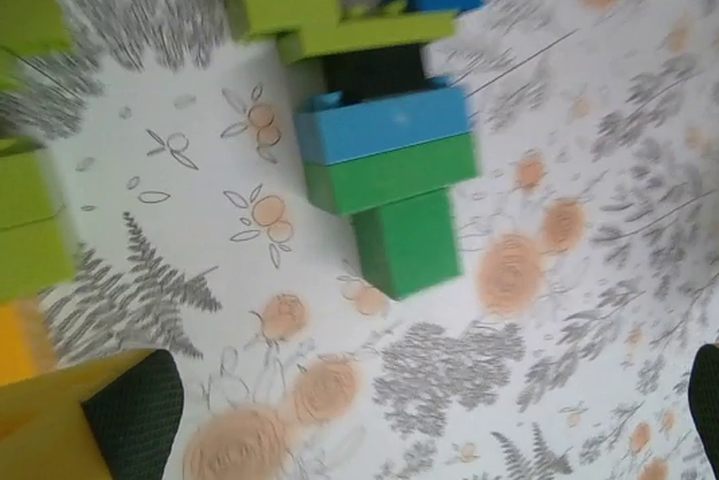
How wide is the black block @ (x=370, y=74), for grasping purposes?
Approx. 1.8 centimeters.
Longest visible extent of the black block @ (x=370, y=74)?
Approx. 3.7 centimeters.
Now find how far the light green lego brick @ (x=375, y=31) is from the black block @ (x=370, y=74).
Approx. 1.6 centimeters.
